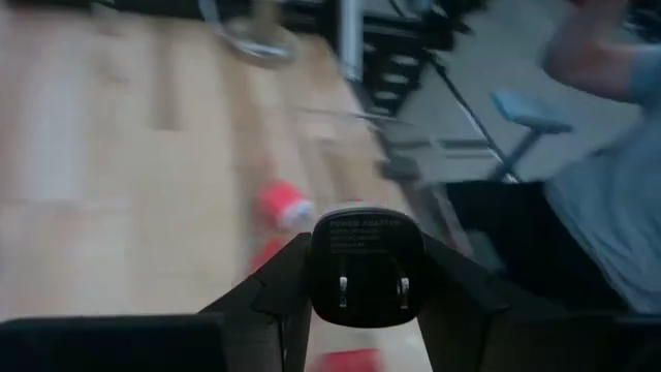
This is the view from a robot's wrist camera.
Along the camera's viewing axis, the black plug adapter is 8.1 centimetres out.
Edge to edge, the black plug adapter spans 2.8 centimetres.
